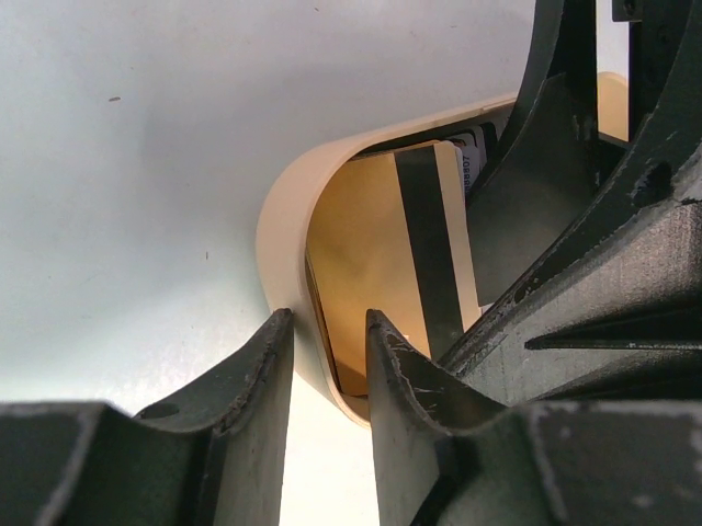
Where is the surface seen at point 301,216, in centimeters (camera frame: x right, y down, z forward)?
(-1.5, -1.4, 14.1)

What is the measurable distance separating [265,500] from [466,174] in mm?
122

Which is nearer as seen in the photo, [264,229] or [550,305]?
[550,305]

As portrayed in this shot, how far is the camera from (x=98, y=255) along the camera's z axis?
0.468 ft

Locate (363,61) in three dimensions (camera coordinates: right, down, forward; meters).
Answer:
(0.005, -0.079, 0.185)

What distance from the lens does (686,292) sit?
4.48 inches

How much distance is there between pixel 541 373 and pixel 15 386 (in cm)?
15.0

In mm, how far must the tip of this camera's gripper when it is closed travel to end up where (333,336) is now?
17

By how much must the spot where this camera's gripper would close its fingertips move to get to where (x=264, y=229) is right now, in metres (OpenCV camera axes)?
(-0.023, -0.030, 0.014)

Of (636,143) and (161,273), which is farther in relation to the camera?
(161,273)

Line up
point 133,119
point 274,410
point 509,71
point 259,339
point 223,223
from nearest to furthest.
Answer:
1. point 274,410
2. point 259,339
3. point 133,119
4. point 223,223
5. point 509,71

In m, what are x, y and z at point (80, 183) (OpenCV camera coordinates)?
(-0.081, -0.024, 0.137)

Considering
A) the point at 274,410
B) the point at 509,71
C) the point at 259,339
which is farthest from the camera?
the point at 509,71

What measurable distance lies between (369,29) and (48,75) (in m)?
0.12

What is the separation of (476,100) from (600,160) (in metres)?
0.08

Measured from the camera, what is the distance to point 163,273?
0.506ft

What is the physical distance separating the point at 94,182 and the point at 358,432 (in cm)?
14.6

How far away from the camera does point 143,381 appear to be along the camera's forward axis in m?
0.15

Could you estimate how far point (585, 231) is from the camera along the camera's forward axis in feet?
0.35

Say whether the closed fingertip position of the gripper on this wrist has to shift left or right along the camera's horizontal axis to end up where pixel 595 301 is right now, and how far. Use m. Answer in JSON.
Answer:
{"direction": "right", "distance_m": 0.066}

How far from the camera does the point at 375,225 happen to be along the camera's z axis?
0.16 m

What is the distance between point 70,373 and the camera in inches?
5.62

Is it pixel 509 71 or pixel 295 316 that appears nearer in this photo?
pixel 295 316

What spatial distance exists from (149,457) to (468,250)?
0.14 meters

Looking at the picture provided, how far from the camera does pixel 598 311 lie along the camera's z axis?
0.12m

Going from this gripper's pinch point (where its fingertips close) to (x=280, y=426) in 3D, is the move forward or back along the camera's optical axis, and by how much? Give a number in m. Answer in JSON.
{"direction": "back", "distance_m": 0.042}

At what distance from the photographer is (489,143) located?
170 millimetres
